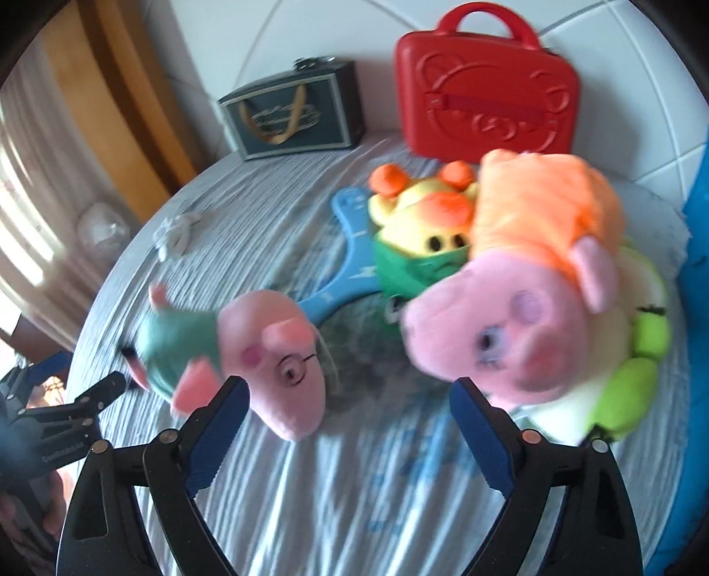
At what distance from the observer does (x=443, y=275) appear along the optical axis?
188 mm

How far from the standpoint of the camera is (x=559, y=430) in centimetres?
13.3

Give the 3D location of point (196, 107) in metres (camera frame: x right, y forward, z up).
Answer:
(-0.419, 0.516, 0.536)

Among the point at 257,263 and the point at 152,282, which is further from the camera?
the point at 152,282

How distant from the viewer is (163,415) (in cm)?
24.4

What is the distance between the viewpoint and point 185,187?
1.835ft

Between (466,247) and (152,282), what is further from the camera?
(152,282)

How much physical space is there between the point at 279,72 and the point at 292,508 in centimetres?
72.9

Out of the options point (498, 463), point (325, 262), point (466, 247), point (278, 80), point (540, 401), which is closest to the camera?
point (498, 463)

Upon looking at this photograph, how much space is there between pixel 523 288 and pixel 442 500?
0.561 feet

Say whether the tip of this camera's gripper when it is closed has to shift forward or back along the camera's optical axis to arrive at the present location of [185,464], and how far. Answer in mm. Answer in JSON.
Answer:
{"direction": "back", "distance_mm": 72}

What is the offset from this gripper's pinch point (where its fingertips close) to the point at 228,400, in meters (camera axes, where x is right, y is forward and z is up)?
(-0.046, -0.038, 0.000)

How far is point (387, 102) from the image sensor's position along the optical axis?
1.478 feet

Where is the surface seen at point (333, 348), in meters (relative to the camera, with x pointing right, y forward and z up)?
(-0.015, 0.256, -0.044)

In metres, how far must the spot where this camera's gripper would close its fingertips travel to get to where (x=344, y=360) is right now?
0.120

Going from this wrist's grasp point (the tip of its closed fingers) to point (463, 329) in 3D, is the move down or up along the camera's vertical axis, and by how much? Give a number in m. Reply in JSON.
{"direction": "up", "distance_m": 0.024}

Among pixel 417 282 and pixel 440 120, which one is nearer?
pixel 417 282

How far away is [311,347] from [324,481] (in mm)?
115

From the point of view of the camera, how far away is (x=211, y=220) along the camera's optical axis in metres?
0.431

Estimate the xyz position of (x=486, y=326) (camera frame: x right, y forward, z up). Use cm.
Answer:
(6.4, 11.5, -1.1)

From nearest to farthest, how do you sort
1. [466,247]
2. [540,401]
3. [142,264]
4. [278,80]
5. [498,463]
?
[498,463] → [540,401] → [466,247] → [278,80] → [142,264]

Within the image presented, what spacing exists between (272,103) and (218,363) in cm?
48.4

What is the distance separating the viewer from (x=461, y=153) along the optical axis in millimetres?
354

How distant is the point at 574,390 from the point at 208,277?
1.374 ft

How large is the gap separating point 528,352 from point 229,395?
0.123 metres

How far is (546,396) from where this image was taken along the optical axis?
0.101 meters

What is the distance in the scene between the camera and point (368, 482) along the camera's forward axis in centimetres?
18.4
